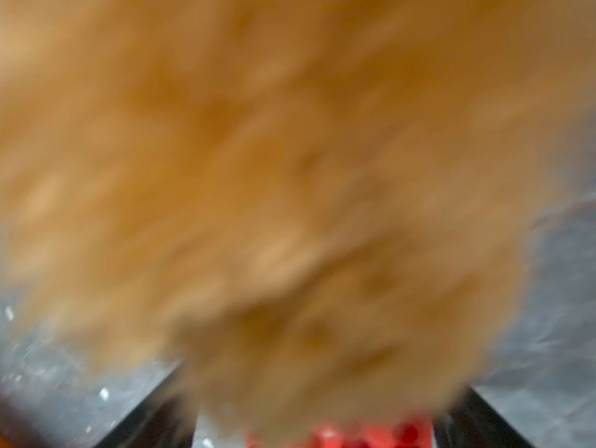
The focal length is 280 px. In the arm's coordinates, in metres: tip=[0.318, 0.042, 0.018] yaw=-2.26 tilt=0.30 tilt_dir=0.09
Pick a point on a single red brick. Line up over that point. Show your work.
Single red brick: pixel (363, 442)
Where the gripper would land: (326, 351)
Error right in the image ~ 0.017 m
Error up in the image ~ -0.012 m
Image right, in the arm's axes = (cos(yaw), sin(yaw)) = (cos(-2.26), sin(-2.26)) = (-0.636, -0.772)
Image up, in the arm's axes = (-sin(yaw), cos(yaw)) = (0.772, -0.636)
Move = error right * image right + error up * image up = 0.017 * (-0.636, -0.772) + (-0.012) * (0.772, -0.636) = (-0.020, -0.005) m
New position = tip + move = (0.318, 0.042) + (-0.020, -0.005) = (0.298, 0.037) m
Distance to move = sqrt((-0.020)**2 + (-0.005)**2) = 0.021 m
Lined up already (within 0.02 m)? 0.021 >= 0.02, so no
